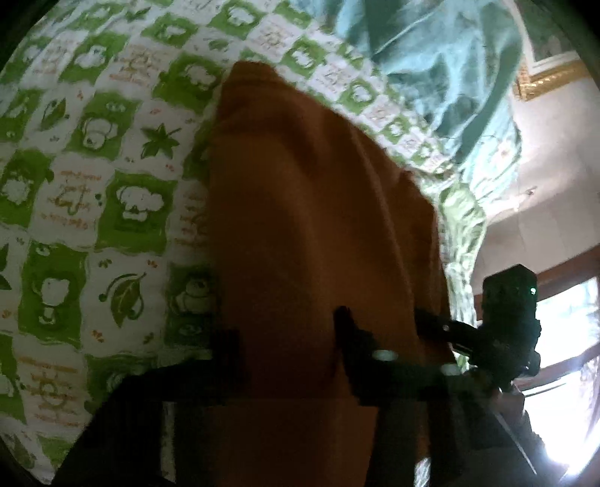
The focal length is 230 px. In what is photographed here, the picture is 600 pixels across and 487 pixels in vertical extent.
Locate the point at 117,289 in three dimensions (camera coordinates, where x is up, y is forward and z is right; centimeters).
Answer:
(-1.8, 8.4, -8.3)

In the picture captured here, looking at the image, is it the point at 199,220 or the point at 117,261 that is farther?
the point at 199,220

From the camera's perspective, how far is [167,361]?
0.09 m

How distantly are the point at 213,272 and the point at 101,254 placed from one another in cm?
6.3

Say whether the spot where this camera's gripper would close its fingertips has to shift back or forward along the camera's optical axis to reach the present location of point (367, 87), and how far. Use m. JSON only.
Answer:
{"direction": "forward", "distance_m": 0.085}

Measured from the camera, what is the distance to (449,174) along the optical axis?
374 millimetres

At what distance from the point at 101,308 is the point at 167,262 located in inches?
1.70

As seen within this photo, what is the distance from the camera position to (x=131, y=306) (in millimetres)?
87

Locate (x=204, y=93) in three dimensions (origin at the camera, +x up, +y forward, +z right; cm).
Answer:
(10.8, 12.2, -6.2)

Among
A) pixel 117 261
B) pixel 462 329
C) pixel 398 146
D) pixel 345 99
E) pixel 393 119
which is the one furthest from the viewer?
pixel 398 146

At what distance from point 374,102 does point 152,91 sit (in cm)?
24.5

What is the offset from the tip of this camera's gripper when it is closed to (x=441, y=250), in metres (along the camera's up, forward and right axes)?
(0.037, 0.226, 0.263)

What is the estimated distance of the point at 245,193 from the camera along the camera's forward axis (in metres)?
0.11

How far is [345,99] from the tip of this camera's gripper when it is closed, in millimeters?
237

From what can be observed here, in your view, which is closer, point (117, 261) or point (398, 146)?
point (117, 261)

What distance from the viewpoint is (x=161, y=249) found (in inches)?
4.14

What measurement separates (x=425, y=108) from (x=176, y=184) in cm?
36.3

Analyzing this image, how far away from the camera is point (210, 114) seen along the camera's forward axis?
5.11 inches

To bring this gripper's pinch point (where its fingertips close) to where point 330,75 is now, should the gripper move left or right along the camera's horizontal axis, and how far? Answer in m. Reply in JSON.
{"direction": "right", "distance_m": 0.038}

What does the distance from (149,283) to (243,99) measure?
0.404 feet

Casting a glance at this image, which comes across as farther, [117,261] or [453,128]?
[453,128]

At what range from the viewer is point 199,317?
10.9cm

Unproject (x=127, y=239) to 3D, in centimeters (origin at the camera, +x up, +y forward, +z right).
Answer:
(0.6, 9.3, -8.4)

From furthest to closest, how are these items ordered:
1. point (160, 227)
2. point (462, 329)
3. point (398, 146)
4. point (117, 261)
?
1. point (398, 146)
2. point (462, 329)
3. point (160, 227)
4. point (117, 261)

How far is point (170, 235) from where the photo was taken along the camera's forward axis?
4.35 inches

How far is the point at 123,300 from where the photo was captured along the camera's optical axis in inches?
3.34
